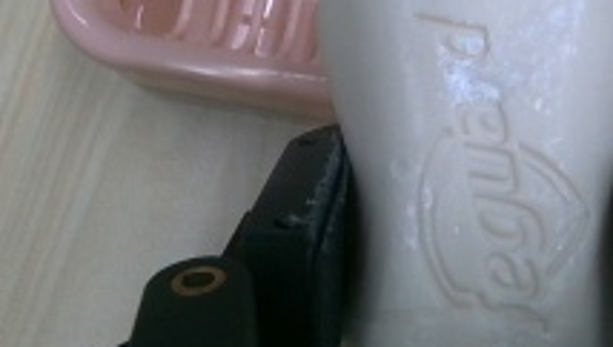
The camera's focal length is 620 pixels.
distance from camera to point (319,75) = 13.4 cm
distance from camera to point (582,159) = 7.2 cm
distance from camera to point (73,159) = 17.5 cm
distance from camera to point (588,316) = 6.9 cm
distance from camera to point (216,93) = 15.6 cm
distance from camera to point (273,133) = 16.7 cm
